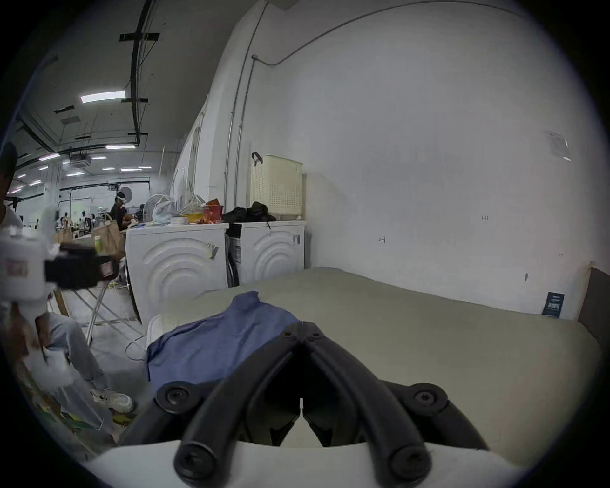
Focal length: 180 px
Looking through the camera, the spot at pixel (185, 301) is about 69.1 centimetres away.
The segment joining the spot at pixel (198, 301) and the spot at pixel (172, 165) has a length of 508.9 centimetres.
From the viewpoint of this photo, the spot at pixel (198, 301) is 70.8 centimetres away.
